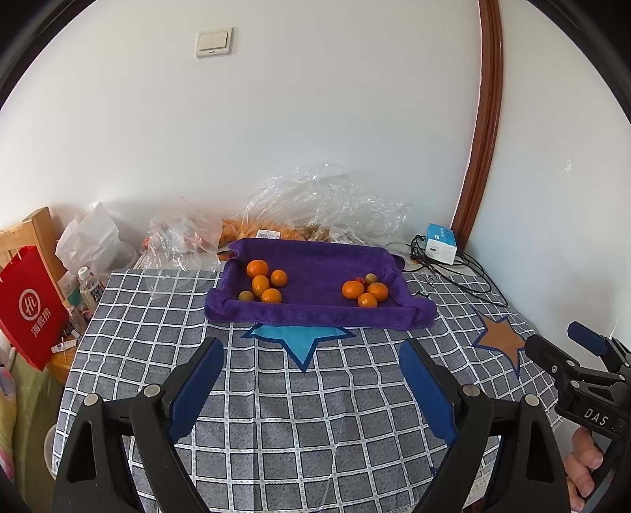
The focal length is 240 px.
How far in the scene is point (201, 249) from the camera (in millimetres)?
464

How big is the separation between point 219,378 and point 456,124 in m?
0.86

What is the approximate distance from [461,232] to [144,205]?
1.01 meters

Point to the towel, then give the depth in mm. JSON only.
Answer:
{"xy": [315, 312], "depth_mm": 376}

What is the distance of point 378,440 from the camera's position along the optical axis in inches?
9.29

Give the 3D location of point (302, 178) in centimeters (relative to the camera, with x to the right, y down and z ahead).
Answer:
(-2.0, -21.2, 50.8)

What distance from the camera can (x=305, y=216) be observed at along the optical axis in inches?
23.79

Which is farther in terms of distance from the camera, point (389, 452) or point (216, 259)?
point (216, 259)

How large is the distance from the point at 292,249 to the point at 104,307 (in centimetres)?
42.4

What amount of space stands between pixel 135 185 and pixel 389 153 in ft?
2.35

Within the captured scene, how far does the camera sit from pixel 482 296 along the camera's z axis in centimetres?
50.1

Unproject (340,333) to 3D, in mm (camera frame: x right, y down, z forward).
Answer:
(47, 96, 381)

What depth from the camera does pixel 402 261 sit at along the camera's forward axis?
0.55m

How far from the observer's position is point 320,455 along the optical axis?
0.718ft

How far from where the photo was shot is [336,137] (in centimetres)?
54.6

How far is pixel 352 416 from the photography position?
0.867 feet
